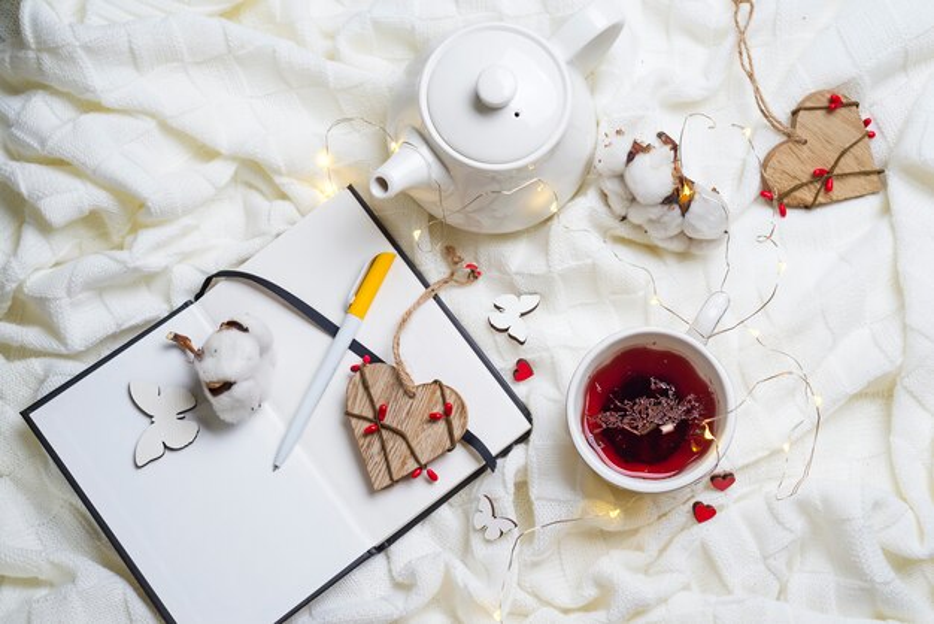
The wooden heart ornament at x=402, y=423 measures 2.6 inches across.
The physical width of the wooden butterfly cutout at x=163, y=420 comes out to 1.5 inches.
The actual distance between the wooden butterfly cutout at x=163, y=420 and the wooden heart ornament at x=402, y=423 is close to 5.4 inches.
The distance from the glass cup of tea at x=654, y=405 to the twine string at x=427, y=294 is 5.8 inches.
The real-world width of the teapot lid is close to 3.1 inches.
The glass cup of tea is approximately 3.7 inches in width.
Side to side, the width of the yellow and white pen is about 0.4 inches.
